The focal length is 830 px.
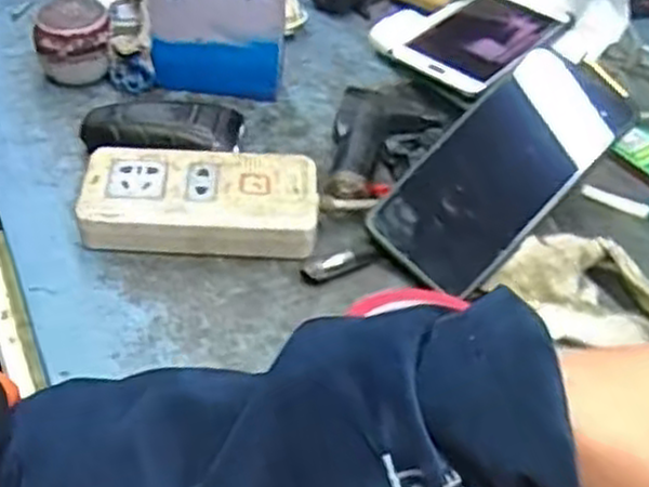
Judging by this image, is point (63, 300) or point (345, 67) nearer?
point (63, 300)

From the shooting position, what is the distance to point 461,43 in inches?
25.18

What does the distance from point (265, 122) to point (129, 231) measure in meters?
0.17

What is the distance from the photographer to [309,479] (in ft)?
0.97

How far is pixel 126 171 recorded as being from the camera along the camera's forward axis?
0.52 meters

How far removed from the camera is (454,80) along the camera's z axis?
62.5 centimetres

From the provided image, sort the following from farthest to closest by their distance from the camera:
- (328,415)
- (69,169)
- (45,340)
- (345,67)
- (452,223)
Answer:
1. (345,67)
2. (69,169)
3. (452,223)
4. (45,340)
5. (328,415)

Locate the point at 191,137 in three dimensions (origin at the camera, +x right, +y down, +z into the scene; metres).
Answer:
(-0.090, -0.072, 0.554)

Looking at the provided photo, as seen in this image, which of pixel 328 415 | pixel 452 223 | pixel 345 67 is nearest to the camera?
pixel 328 415

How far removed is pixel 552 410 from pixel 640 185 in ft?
1.15

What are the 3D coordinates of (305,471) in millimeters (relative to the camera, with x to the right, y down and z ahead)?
(-8, 79, 296)

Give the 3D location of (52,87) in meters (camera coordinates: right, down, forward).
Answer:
(-0.217, -0.125, 0.633)

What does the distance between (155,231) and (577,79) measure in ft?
0.92

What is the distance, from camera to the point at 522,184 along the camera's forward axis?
51.3cm

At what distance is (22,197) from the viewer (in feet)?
1.80

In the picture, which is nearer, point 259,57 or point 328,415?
point 328,415

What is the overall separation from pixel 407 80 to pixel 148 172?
9.28 inches

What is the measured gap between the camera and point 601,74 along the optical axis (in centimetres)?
57.8

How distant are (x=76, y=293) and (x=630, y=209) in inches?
14.26

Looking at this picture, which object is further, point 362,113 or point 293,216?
point 362,113

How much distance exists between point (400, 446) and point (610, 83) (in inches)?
14.47

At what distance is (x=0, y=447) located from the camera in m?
0.33

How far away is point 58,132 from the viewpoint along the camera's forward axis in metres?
0.60
